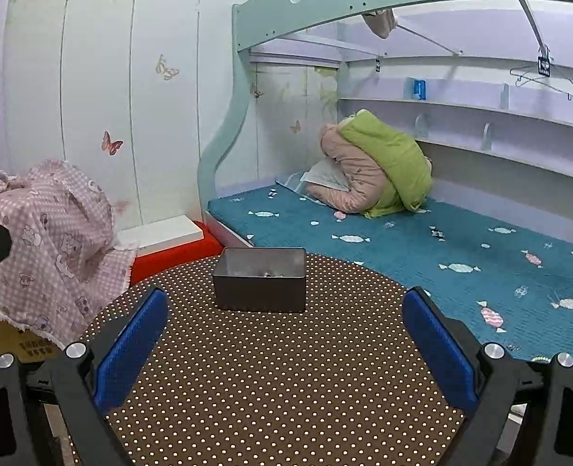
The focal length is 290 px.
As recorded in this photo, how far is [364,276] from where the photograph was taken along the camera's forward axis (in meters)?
0.540

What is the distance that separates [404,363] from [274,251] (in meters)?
0.282

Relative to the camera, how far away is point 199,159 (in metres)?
1.654

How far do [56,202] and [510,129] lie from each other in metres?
2.092

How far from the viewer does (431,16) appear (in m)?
1.272

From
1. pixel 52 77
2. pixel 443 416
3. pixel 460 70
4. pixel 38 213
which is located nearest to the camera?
pixel 443 416

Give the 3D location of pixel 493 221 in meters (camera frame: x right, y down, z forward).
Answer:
(1.181, -0.041, 1.372)

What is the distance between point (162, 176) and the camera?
5.100ft

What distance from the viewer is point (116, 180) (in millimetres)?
1401

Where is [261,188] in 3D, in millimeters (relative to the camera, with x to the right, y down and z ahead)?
(-169, -299, 1956)

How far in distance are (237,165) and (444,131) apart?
1.308 meters

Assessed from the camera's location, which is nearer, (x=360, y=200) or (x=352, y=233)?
(x=352, y=233)

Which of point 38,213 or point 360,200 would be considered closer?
point 38,213

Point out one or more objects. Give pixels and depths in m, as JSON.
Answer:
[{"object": "pink checked blanket", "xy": [47, 231], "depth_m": 0.712}, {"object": "small dark metal box", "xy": [260, 285], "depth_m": 0.436}, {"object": "bundled pink-and-green quilt", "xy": [373, 169], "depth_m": 1.436}, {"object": "round table", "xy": [276, 373], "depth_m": 0.343}, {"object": "teal mattress", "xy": [404, 259], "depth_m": 1.116}, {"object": "white wardrobe", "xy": [104, 88], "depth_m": 1.181}]

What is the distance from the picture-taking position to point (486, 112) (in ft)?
4.055

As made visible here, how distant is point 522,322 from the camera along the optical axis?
2.194ft

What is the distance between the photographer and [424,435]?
235mm

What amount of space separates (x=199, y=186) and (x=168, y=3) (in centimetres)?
113.8
